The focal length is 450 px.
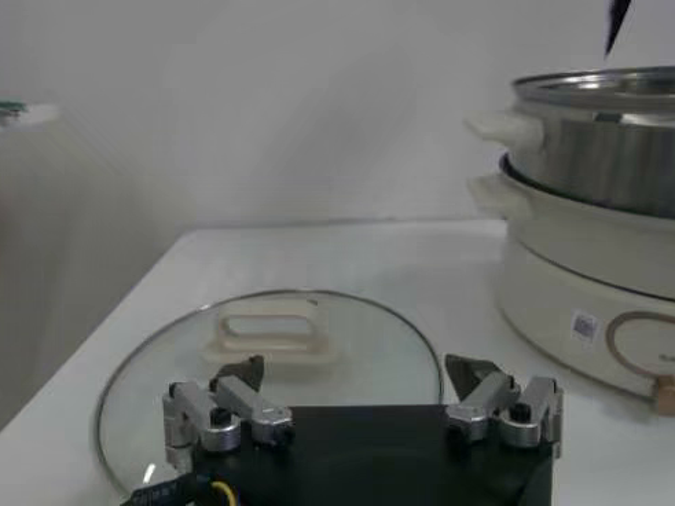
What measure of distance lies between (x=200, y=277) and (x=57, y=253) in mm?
347

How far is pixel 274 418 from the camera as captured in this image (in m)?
0.16

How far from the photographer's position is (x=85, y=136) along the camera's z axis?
672 mm

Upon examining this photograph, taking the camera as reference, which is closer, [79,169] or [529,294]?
[529,294]

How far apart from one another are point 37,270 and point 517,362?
76.7cm

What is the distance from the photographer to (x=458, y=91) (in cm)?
63.4

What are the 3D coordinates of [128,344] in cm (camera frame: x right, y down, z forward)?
(-20.7, 9.0, 44.2)

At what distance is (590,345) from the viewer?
0.34 m

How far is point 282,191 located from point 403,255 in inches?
8.72

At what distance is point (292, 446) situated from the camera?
0.499 feet

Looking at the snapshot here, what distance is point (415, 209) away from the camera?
704 mm

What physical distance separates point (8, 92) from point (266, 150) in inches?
15.01

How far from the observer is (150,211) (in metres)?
0.72

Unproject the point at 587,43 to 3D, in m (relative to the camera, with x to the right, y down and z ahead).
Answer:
(0.335, -0.280, 0.605)

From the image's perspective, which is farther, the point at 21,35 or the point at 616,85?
the point at 21,35

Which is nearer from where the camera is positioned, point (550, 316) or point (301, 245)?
point (550, 316)

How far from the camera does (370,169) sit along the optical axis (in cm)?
68.1

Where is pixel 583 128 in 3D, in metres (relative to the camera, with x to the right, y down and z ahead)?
(0.164, -0.083, 0.302)

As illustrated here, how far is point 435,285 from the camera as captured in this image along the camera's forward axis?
20.55 inches

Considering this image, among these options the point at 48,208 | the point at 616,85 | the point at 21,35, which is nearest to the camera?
the point at 616,85

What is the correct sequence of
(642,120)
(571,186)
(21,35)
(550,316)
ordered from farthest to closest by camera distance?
(21,35) > (550,316) > (571,186) > (642,120)

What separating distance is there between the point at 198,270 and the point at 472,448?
0.50 m

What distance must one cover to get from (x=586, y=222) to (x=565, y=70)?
1.319ft
